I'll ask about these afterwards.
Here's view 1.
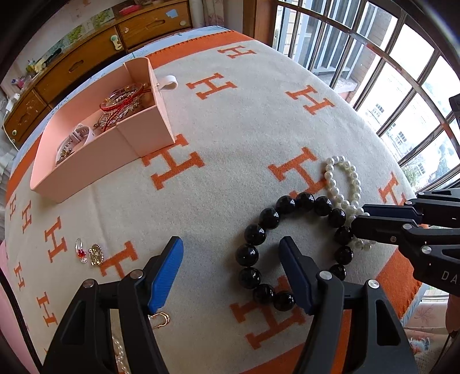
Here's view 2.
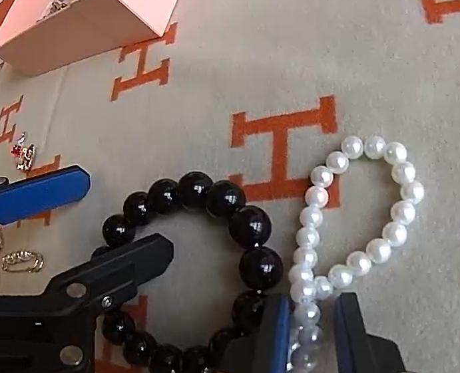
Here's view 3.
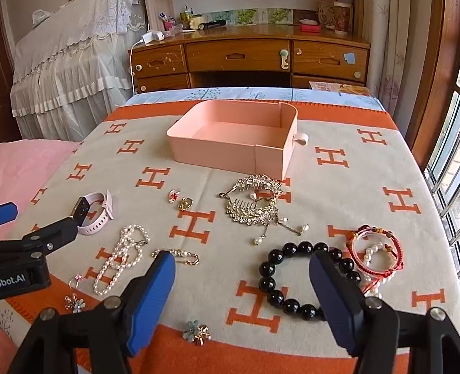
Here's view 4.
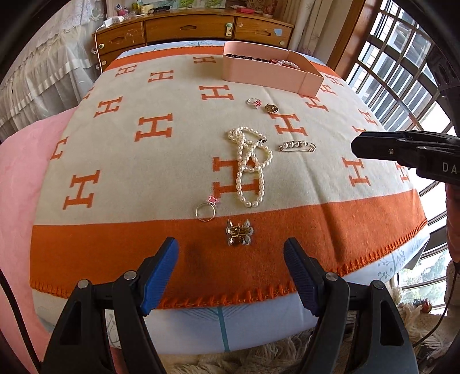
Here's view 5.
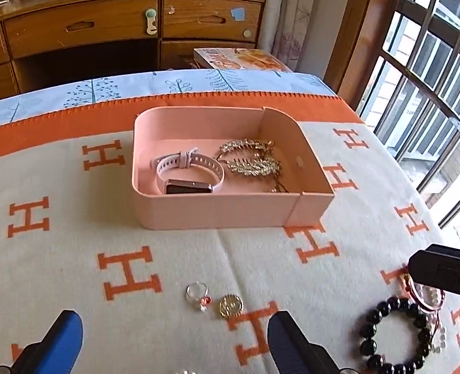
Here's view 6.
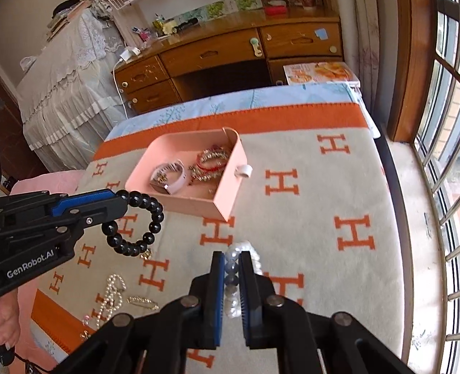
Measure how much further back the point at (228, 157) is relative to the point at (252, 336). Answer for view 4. Just about 7.2 cm.
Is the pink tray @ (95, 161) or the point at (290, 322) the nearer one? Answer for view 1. The point at (290, 322) is closer.
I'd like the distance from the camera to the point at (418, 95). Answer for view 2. Estimated at 13.2 cm.
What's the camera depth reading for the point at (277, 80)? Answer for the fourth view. Its depth is about 24.5 cm.
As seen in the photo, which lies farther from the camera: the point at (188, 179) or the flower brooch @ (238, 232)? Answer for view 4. Looks like the point at (188, 179).
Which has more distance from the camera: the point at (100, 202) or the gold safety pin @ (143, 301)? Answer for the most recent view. The gold safety pin @ (143, 301), by depth.
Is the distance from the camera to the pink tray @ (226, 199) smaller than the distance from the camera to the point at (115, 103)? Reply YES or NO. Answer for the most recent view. YES
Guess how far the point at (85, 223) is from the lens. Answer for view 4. 13.1 cm or so.
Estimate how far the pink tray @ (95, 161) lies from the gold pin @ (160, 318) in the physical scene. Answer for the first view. Estimated: 14.2 cm.
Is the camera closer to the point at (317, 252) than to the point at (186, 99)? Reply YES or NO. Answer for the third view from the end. YES
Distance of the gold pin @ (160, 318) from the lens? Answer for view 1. I'd say 10.4 cm.
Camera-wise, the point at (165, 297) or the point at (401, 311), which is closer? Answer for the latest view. the point at (401, 311)
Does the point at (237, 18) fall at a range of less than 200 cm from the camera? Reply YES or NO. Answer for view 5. YES
